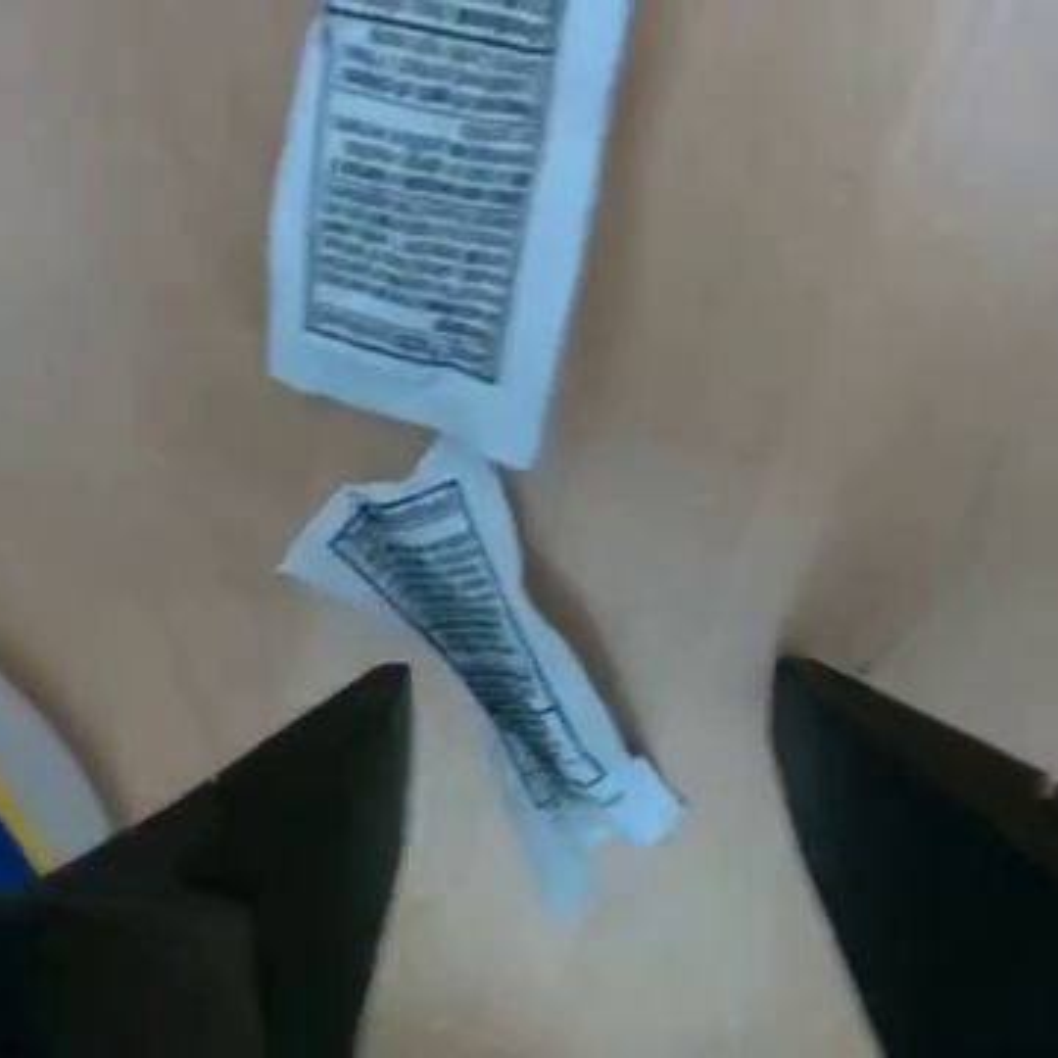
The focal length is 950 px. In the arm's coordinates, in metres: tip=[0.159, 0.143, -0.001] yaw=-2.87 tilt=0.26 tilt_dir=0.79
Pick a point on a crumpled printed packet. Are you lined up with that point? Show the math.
Crumpled printed packet: pixel (480, 662)
Where the gripper would land: (593, 679)
Offset right in the picture ≈ -0.013 m
Offset up in the picture ≈ 0.001 m
Picture right, in the arm's axes = (cos(yaw), sin(yaw)) = (cos(-2.87), sin(-2.87)) = (-0.963, -0.268)
Picture up, in the arm's axes = (-sin(yaw), cos(yaw)) = (0.268, -0.963)
Move = offset right × picture right + offset up × picture up = -0.013 × (-0.963, -0.268) + 0.001 × (0.268, -0.963) = (0.013, 0.003) m
New position = tip + move = (0.159, 0.143) + (0.013, 0.003) = (0.172, 0.146) m
Distance to move = √(0.013² + 0.003²) = 0.013 m
Lined up (within 0.02 m)? 0.013 < 0.02, so yes
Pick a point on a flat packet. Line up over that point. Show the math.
Flat packet: pixel (433, 204)
Where the gripper would land: (593, 679)
Offset right in the picture ≈ -0.018 m
Offset up in the picture ≈ 0.053 m
Picture right, in the arm's axes = (cos(yaw), sin(yaw)) = (cos(-2.87), sin(-2.87)) = (-0.963, -0.268)
Picture up, in the arm's axes = (-sin(yaw), cos(yaw)) = (0.268, -0.963)
Move = offset right × picture right + offset up × picture up = -0.018 × (-0.963, -0.268) + 0.053 × (0.268, -0.963) = (0.032, -0.046) m
New position = tip + move = (0.159, 0.143) + (0.032, -0.046) = (0.191, 0.097) m
Distance to move = √(0.032² + (-0.046)²) = 0.056 m
Already lined up (within 0.02 m)? 0.056 ≥ 0.02, so no
